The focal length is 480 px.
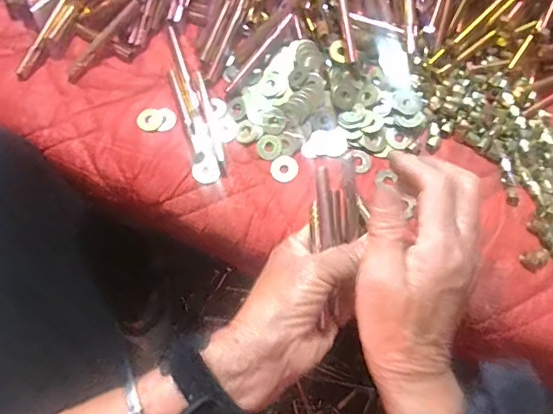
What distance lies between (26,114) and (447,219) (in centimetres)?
35.2

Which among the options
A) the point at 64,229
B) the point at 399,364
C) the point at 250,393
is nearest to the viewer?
the point at 399,364

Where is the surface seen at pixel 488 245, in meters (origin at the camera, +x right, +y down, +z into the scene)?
(0.169, 0.030, 0.375)

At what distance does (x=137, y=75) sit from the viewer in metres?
0.432

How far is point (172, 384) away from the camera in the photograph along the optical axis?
0.944ft

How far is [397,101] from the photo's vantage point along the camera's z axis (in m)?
0.415

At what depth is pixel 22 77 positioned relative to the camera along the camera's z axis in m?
0.423

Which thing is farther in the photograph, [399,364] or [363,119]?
[363,119]

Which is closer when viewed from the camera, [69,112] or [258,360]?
[258,360]

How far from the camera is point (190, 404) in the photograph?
27.8cm

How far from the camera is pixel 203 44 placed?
437mm

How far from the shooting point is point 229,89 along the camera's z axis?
1.387 ft

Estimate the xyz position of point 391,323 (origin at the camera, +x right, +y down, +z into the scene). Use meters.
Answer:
(0.063, 0.065, 0.262)

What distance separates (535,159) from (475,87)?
82mm

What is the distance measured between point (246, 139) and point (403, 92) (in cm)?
14.5

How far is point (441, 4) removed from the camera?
42.2cm

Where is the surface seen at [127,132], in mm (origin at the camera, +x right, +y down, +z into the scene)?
(-127, -64, 410)

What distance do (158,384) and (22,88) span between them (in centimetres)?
28.9

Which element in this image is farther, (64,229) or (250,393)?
(64,229)

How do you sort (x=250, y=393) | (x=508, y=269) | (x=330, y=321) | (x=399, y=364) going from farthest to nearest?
(x=508, y=269) > (x=330, y=321) > (x=250, y=393) > (x=399, y=364)

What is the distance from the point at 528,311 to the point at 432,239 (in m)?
0.165

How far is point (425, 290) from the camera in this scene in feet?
0.843

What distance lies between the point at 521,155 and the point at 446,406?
23.3 cm
